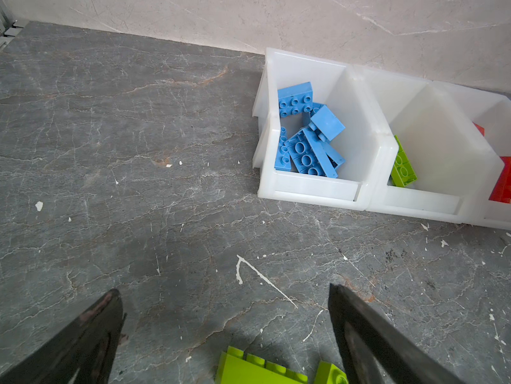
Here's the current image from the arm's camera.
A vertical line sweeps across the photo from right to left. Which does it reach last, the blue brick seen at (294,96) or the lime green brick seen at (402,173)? the blue brick
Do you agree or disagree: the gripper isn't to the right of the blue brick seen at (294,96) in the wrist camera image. agree
